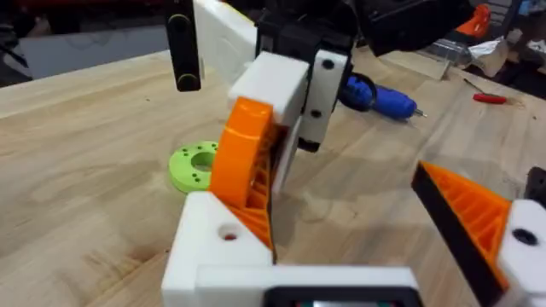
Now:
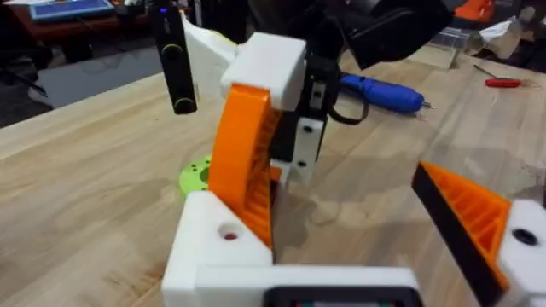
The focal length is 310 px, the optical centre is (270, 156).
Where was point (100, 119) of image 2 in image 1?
[87, 94]
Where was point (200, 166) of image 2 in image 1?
[191, 151]
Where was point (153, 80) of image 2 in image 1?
[145, 60]
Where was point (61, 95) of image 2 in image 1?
[43, 67]
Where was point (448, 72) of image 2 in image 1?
[439, 82]
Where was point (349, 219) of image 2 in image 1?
[338, 218]
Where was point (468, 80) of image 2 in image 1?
[458, 93]
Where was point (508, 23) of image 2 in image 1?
[496, 42]
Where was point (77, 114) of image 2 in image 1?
[63, 86]
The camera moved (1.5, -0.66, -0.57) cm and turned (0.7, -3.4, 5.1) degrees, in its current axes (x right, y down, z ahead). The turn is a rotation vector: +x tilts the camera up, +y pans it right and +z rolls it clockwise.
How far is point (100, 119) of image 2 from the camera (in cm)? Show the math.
Same point in image 1: (87, 94)
Lens distortion: small
Corrected for the turn = (87, 94) rotated by (-0.7, 3.4, -5.1) degrees = (107, 115)
Parallax in x = 107 - 100 = 7 px, too small to triangulate
Depth: about 52.7 cm
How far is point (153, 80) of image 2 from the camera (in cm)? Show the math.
Same point in image 1: (145, 60)
Lens distortion: small
Corrected for the turn = (145, 60) rotated by (-0.7, 3.4, -5.1) degrees = (159, 77)
Parallax in x = 159 - 153 = 6 px, too small to triangulate
Depth: about 65.6 cm
